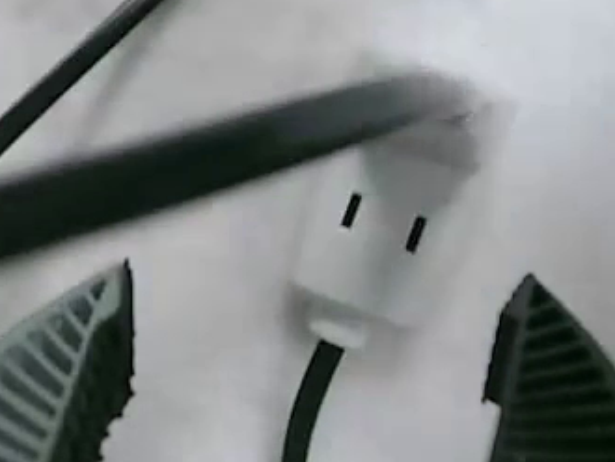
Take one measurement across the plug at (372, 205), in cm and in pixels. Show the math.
Real size ≈ 3.1 cm
Edge pixels: (318, 185), (468, 241)
Size in the image = sqrt((468 - 318)^2 + (241 - 185)^2) = 160 px
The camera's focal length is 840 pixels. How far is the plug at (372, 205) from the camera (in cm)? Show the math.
Depth = focal length * real size / size in the image = 840 * 3.1 / 160 = 16.3 cm
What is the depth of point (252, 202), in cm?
17.5
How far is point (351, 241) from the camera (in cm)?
17.1
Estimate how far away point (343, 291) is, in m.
0.17
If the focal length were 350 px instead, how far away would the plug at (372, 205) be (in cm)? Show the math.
Depth = focal length * real size / size in the image = 350 * 3.1 / 160 = 6.8 cm
